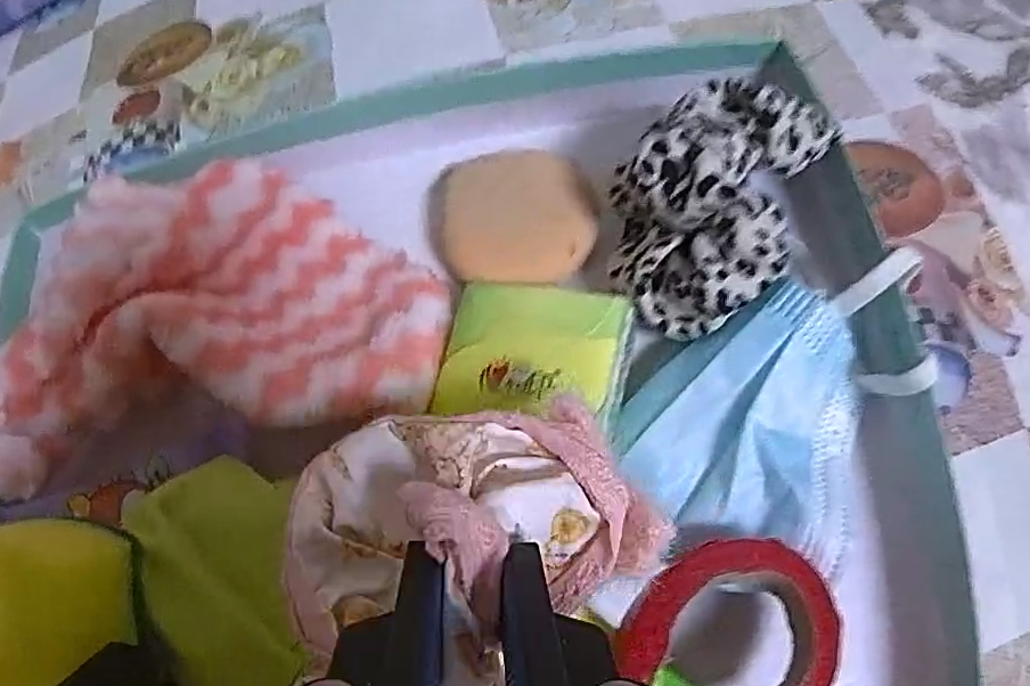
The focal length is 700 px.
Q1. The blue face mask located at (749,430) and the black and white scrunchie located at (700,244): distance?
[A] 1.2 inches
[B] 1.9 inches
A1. [B]

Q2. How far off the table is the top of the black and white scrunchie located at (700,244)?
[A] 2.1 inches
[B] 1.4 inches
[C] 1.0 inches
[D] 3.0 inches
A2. [A]

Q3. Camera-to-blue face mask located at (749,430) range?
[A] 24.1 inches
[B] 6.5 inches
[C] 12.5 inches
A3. [B]

